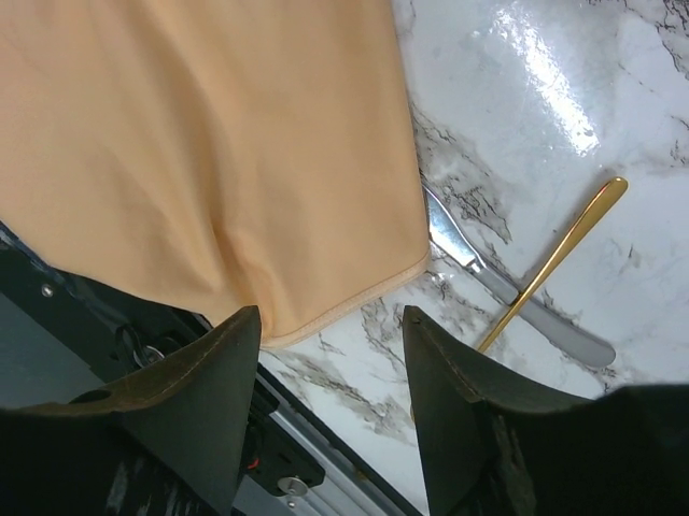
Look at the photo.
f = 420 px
Query: Guess how far the cloth near (209, 156) is from the lens. Give it in millimetres. Number only.
Result: 246
Query: What distance is the knife near (577, 343) from the robot's fingertips, in millimetres? Number only.
Result: 192
Query: my fingertips and the gold spoon near (610, 192), less than 200 mm apart?
Result: Yes
Query: how far sideways is the cloth near (209, 156) from the tool tip
Give it in millimetres. Number only. Positive means right.
Result: -73
